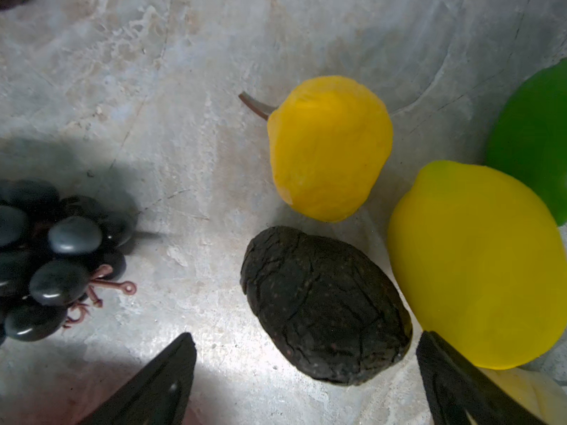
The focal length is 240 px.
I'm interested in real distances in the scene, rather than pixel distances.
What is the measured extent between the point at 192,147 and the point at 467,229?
13.6cm

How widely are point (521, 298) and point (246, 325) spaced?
0.435 ft

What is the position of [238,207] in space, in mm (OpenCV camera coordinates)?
(-25, -3, 141)

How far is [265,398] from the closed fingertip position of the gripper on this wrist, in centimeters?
8.7

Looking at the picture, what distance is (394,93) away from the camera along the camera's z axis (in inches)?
4.88

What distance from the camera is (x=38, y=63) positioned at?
142mm

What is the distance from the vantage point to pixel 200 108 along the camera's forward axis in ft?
0.446

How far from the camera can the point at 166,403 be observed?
85 millimetres

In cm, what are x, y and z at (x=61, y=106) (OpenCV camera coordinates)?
(-12.1, -5.5, 14.4)

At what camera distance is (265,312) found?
0.098 meters

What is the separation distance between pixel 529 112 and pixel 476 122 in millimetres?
30

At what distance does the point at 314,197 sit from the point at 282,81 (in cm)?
7.4

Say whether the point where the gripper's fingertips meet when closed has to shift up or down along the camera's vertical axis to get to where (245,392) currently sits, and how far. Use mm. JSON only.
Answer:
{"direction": "down", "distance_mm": 57}

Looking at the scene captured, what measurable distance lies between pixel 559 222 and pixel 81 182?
0.803 feet

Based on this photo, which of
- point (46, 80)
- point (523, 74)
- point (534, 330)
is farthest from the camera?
point (46, 80)

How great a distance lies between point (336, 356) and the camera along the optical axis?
88mm

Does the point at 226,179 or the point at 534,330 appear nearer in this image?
the point at 534,330

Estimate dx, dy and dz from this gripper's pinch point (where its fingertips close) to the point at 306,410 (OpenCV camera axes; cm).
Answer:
(0.7, 6.9, 5.8)

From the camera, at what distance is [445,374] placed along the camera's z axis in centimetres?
7.3

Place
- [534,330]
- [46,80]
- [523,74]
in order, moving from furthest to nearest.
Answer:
[46,80] → [523,74] → [534,330]

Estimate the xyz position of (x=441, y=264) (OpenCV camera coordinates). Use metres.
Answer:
(0.059, 0.018, 0.084)

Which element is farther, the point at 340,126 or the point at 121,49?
the point at 121,49

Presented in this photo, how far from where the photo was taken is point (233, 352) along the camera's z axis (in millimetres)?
152

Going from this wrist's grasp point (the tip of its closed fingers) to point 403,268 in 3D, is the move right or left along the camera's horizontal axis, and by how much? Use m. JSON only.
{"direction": "right", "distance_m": 0.043}

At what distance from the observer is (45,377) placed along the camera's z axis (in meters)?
0.167

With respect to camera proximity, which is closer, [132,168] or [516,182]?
[516,182]
